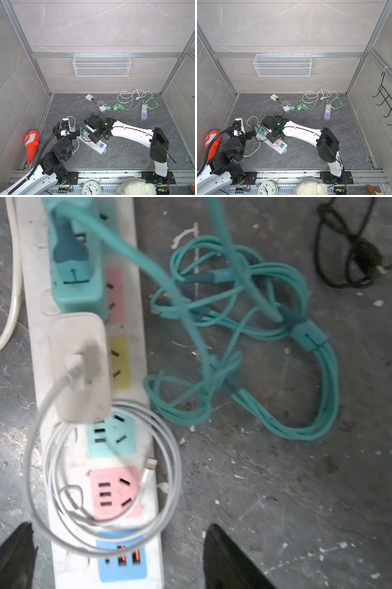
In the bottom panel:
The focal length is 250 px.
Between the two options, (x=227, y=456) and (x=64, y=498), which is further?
(x=227, y=456)

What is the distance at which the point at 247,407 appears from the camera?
0.21 m

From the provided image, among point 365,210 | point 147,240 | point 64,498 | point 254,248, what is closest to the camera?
point 64,498

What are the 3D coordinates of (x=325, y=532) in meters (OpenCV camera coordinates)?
(0.099, 0.107, 0.249)

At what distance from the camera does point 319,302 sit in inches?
9.25

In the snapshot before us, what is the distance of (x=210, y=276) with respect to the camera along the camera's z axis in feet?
0.65

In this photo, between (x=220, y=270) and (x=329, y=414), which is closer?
(x=220, y=270)

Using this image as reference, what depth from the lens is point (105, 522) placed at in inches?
6.52

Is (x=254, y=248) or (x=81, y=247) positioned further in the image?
(x=254, y=248)

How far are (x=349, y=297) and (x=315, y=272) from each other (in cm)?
3.3

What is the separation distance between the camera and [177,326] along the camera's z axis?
204 mm

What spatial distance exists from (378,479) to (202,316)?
0.627 feet

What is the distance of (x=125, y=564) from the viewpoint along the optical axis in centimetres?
17.5

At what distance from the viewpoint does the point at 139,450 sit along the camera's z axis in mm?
171

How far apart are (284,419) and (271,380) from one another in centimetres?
3.1

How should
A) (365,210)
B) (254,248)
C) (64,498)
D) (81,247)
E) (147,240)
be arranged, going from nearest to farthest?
(81,247) < (64,498) < (147,240) < (254,248) < (365,210)

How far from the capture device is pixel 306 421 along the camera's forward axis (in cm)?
23.9

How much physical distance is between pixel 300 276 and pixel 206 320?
0.07 m

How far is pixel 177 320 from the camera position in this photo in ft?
0.67

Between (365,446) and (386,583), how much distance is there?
110 mm

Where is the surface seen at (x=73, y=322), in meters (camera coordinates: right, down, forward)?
(-0.053, -0.029, 0.100)

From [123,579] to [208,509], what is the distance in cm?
8.2

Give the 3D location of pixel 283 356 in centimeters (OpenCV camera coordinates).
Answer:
(6.4, -2.7, 23.0)
